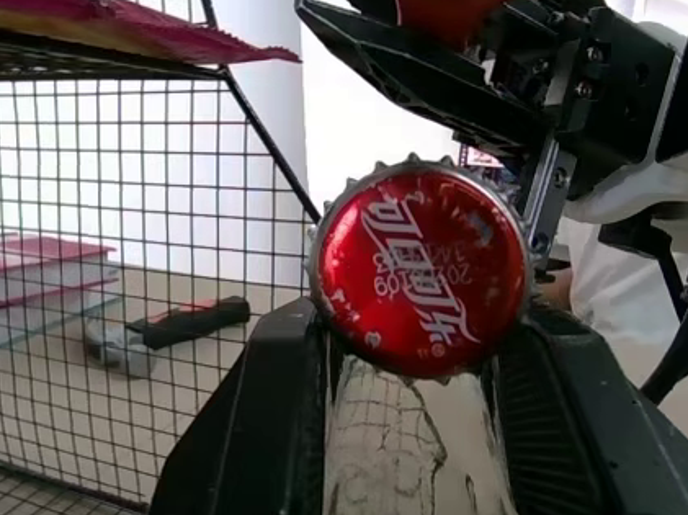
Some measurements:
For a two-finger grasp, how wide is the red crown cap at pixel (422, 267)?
Roughly 2.6 centimeters.
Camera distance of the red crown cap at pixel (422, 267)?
Maybe 7.5 centimeters.
